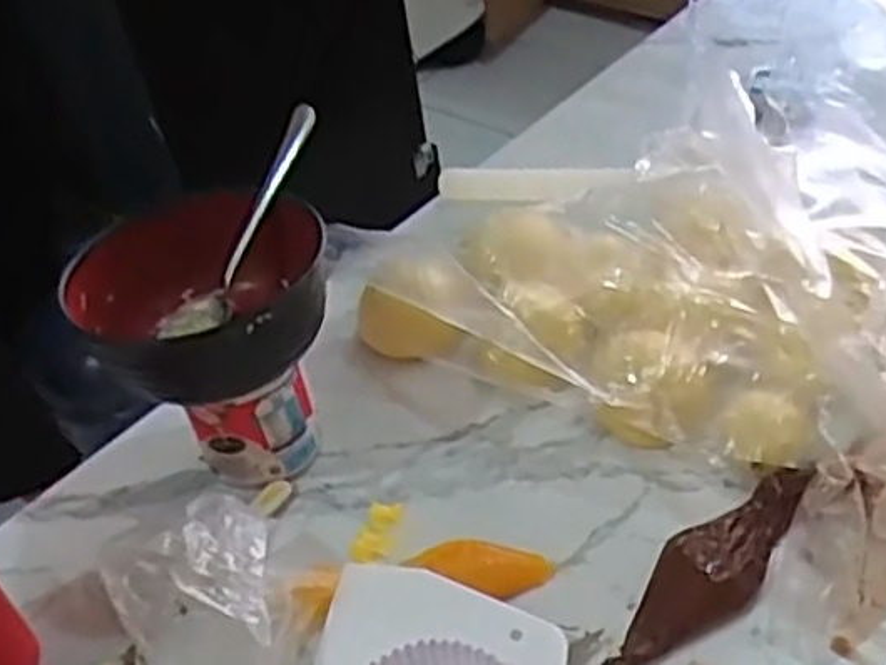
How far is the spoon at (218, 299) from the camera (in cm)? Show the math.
Edge pixels: (315, 110), (167, 339)
Actual size across the line of sight ≈ 15.8 cm
Size in pixels = √((315 − 167)² + (339 − 110)²) = 273 px
Focal length ≈ 1030 px
Depth = focal length × actual size / size in pixels = 1030 × 15.8 / 273 = 59.6 cm
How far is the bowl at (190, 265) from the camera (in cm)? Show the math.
Edge pixels: (60, 297), (325, 297)
Actual size across the line of sight ≈ 15.0 cm
Size in pixels = 325 − 60 = 265 px
Depth = focal length × actual size / size in pixels = 1030 × 15.0 / 265 = 58.3 cm
